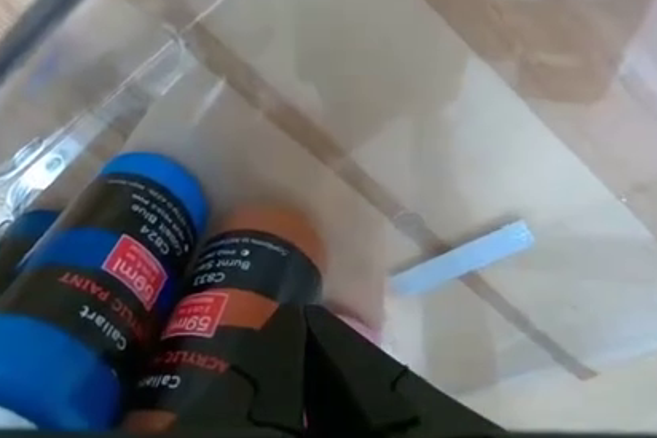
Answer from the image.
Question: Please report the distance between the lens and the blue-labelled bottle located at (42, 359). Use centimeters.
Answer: 8.7 cm

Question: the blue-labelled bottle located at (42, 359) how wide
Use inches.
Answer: 1.3 in

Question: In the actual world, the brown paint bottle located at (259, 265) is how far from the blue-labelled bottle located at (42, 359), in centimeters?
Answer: 5.2 cm

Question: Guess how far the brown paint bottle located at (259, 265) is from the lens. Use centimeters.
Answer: 12.1 cm

